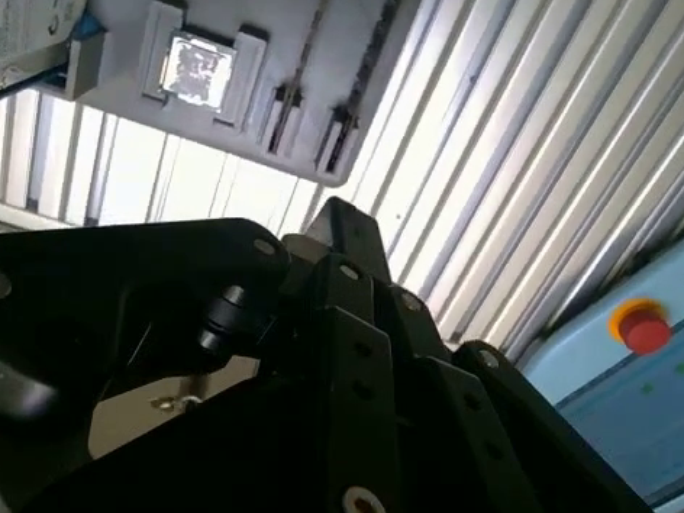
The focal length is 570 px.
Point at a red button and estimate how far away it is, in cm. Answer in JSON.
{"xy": [645, 332], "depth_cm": 36.7}
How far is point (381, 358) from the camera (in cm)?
9.1
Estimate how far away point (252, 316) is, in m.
0.107
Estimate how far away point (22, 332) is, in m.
0.069
